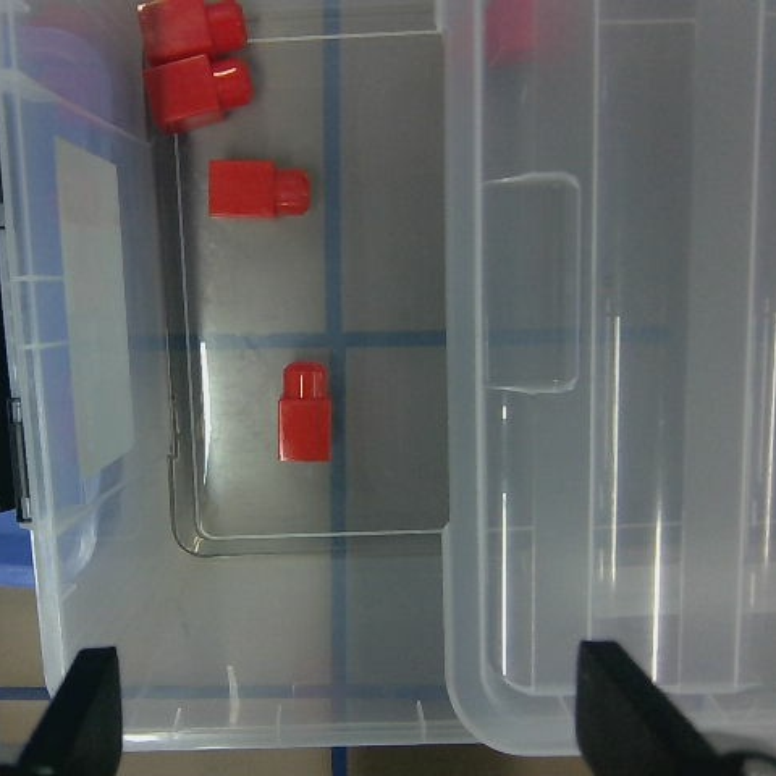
what's the side-to-side gap from the fingers to the blocks
Measure in cm. Format: JSON Positive means left.
=> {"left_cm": 0.4}
Distance the end effector must still advance to come level with the blocks in cm? Format: JSON
=> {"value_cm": 27.8}
How far above or below the gripper's pointing line is the blocks in the wrist camera image in cm? Format: JSON Count down as positive.
=> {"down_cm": -1.4}
